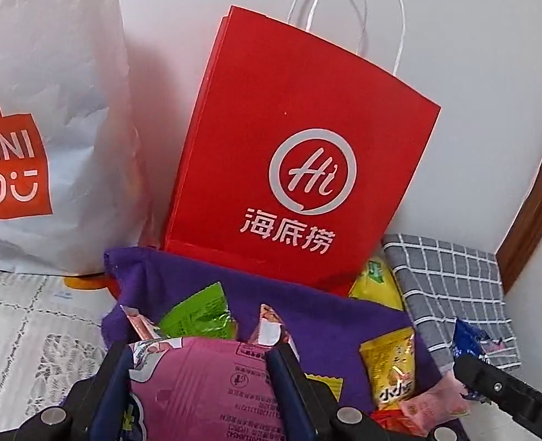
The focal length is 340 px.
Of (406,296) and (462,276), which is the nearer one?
(406,296)

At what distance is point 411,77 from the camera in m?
0.409

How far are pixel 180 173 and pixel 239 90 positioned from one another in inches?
4.03

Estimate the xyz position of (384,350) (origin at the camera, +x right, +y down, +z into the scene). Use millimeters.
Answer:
(119, 125, 314)

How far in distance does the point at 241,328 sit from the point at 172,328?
88 millimetres

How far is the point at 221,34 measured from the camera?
249mm

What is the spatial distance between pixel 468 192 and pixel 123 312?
56.9 centimetres

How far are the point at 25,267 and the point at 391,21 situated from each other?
0.503 meters

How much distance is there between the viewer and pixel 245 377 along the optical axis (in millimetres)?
94

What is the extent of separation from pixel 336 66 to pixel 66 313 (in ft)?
1.013

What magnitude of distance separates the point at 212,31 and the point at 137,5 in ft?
0.281

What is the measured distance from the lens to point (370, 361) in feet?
1.059

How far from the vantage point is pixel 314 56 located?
25.9 cm

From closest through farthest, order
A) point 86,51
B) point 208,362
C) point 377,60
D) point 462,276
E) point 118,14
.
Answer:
point 208,362, point 86,51, point 118,14, point 377,60, point 462,276

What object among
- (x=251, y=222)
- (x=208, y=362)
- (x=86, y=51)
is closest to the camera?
(x=208, y=362)

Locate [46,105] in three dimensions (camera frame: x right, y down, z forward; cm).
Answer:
(-14.7, -8.5, 18.5)

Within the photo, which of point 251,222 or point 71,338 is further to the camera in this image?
point 251,222

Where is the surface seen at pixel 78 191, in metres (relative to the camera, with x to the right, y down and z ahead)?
(-0.144, -0.025, 0.229)

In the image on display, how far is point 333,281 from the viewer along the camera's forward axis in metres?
0.377

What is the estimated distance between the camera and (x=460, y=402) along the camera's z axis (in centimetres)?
26.6

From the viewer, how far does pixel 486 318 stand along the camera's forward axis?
49.6cm

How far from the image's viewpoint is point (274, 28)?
242 millimetres
